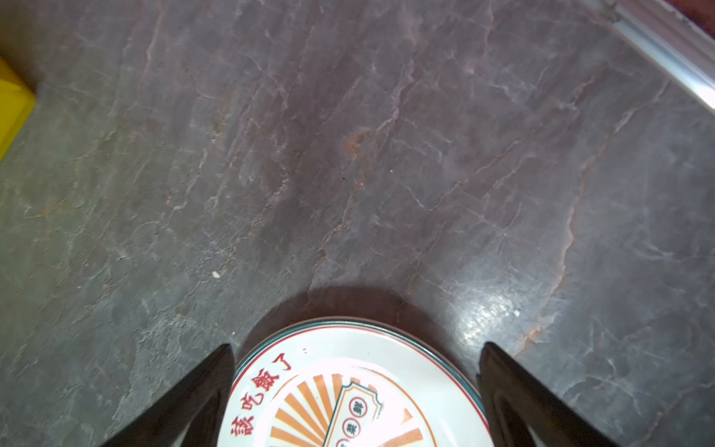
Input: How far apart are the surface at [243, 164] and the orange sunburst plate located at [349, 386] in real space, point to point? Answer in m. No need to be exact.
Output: About 0.15 m.
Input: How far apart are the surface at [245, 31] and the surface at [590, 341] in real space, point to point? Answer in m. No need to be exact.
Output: About 0.28 m.
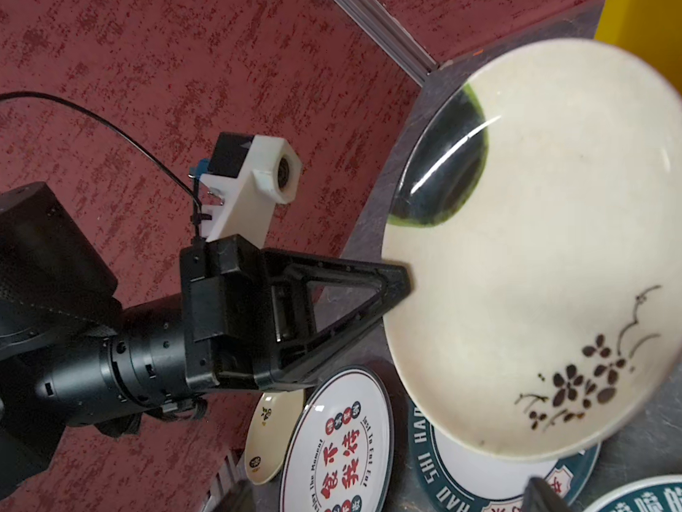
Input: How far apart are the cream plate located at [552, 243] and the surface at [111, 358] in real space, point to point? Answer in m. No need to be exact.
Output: About 0.22 m.
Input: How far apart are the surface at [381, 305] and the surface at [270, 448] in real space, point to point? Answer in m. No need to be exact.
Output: About 0.47 m.
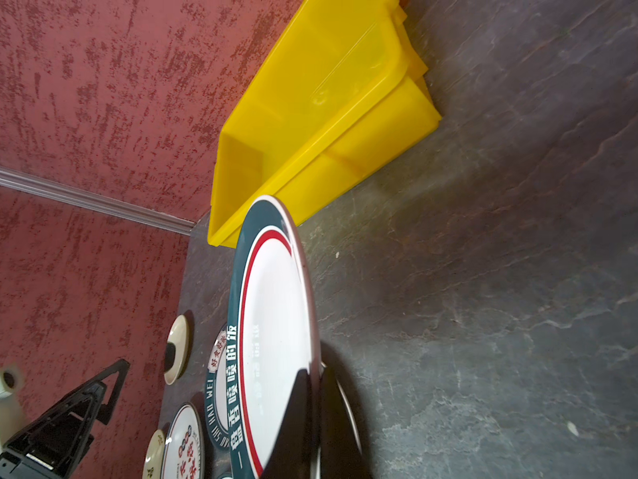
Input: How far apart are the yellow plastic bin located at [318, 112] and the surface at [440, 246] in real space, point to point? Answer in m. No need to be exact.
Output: About 0.30 m.
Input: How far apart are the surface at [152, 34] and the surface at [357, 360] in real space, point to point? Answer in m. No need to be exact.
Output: About 0.51 m.
